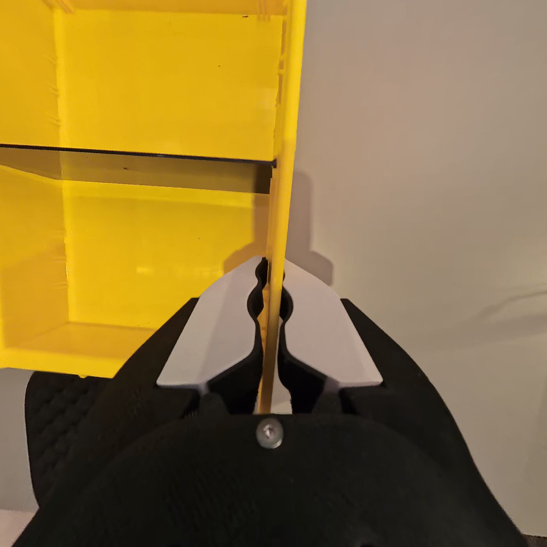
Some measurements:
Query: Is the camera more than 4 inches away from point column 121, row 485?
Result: no
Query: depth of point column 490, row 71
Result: 6.9 inches
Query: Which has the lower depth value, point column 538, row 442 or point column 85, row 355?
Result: point column 85, row 355
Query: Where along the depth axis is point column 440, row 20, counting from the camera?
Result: 6.8 inches
